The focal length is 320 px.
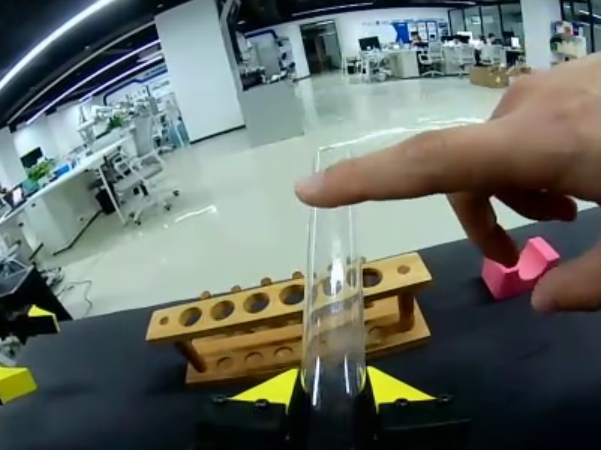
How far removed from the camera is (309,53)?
607.4 cm

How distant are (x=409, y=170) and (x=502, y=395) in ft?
0.71

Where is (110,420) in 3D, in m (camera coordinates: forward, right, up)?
(0.249, -0.217, -0.200)

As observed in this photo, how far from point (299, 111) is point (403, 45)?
393.3 centimetres

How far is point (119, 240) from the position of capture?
103.46 inches

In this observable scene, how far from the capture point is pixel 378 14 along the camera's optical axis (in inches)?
219.68

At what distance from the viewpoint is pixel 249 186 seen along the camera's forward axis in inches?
111.50

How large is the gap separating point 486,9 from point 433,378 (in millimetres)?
7542

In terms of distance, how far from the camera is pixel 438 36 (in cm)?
555.9

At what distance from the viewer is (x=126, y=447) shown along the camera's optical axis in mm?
220

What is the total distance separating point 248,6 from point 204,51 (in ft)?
4.56

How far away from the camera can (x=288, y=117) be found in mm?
3650

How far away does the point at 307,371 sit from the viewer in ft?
0.30

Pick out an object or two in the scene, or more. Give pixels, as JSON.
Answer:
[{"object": "wooden tube rack", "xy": [287, 321]}, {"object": "small pink block", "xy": [517, 270]}, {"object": "clear test tube", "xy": [331, 288]}]

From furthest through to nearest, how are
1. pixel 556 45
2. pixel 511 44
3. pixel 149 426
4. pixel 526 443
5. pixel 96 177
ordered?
1. pixel 511 44
2. pixel 556 45
3. pixel 96 177
4. pixel 149 426
5. pixel 526 443

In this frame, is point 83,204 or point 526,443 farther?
point 83,204

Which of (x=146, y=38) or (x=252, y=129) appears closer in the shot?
(x=252, y=129)

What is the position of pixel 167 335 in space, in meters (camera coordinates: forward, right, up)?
(0.233, -0.112, -0.087)
